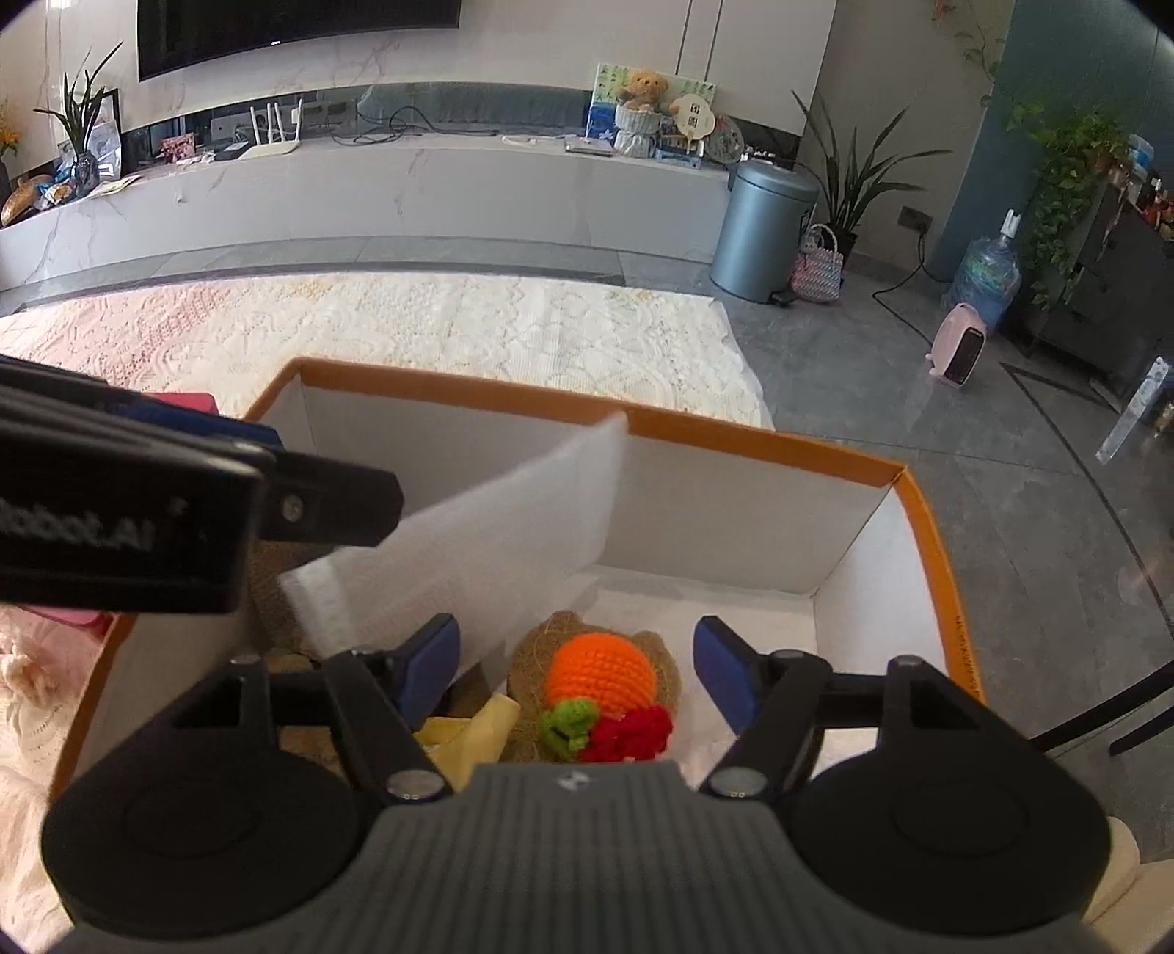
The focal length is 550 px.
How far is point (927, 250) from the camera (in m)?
1.76
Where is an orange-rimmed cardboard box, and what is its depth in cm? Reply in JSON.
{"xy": [813, 544], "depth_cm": 26.2}
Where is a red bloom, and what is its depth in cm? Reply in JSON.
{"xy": [637, 737], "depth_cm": 17.3}
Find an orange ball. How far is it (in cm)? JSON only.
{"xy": [601, 667], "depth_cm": 18.4}
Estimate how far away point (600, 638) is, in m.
0.20
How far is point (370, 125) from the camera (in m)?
1.42
